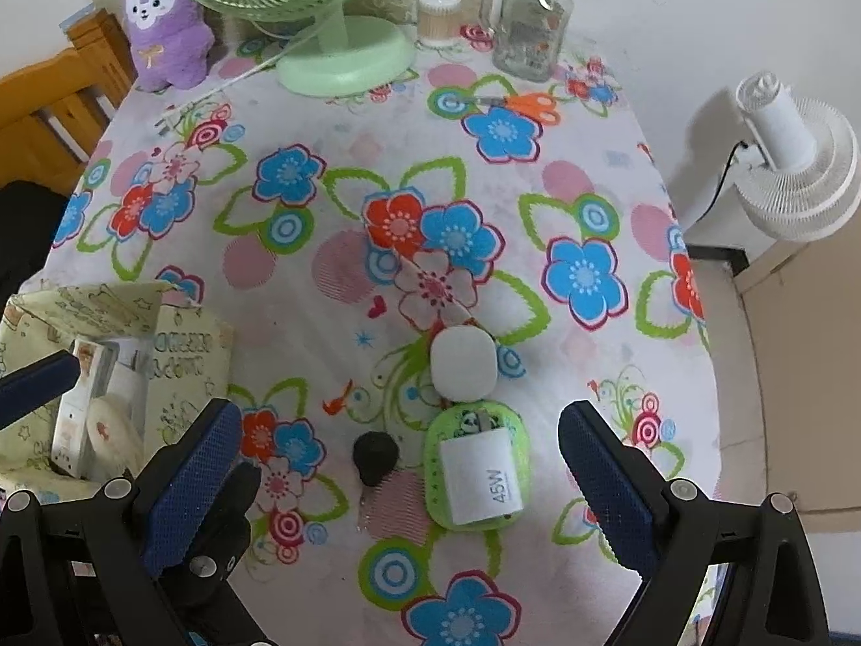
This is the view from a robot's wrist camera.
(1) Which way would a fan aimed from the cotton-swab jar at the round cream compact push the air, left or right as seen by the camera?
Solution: left
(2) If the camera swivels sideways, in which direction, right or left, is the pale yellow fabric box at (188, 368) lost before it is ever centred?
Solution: right
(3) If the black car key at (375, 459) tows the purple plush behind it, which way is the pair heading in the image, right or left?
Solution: right
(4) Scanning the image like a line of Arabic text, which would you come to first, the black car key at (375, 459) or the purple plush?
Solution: the black car key
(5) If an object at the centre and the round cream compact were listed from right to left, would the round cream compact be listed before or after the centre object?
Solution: after
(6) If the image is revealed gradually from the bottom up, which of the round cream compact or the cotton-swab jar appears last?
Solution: the cotton-swab jar
